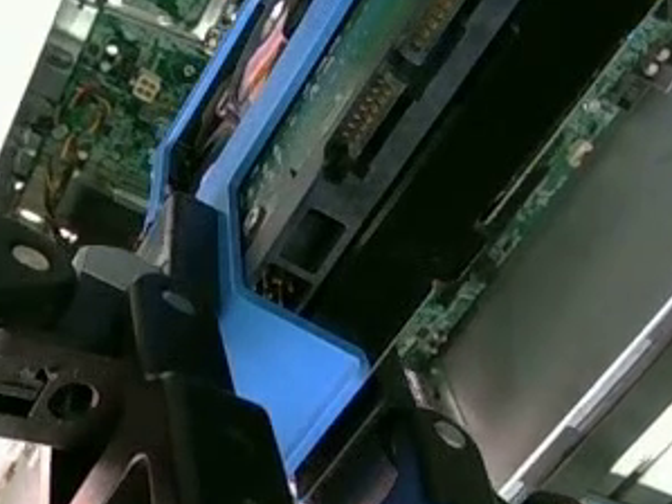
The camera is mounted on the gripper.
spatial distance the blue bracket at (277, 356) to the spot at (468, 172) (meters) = 0.040
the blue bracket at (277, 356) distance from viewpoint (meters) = 0.131
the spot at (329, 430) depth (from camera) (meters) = 0.137
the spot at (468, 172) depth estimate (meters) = 0.139
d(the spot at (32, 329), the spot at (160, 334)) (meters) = 0.015
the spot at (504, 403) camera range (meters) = 0.414
